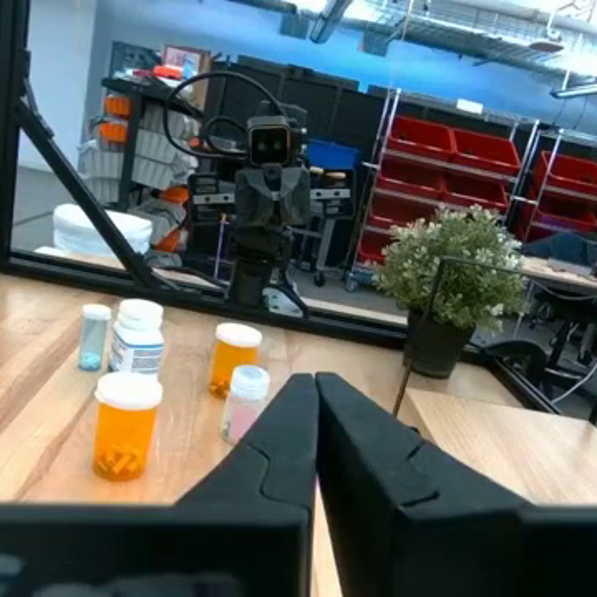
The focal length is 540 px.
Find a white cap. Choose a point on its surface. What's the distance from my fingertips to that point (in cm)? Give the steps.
Where the fingertips would meet: pixel (311, 391), depth ≈ 10.9 cm
White cap: pixel (126, 390), depth ≈ 37.2 cm
Ahead = object depth - fingertip depth = 37.2 - 10.9 = 26.3 cm
Right of the fingertips ≈ -10.3 cm
Down from the fingertips ≈ 4.4 cm
Distance = sqrt(ahead^2 + right^2 + down^2) = sqrt(26.3^2 + (-10.3)^2 + 4.4^2) = 28.6 cm
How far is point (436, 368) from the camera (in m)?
0.69
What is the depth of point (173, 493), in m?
0.38
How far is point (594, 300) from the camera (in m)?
2.97
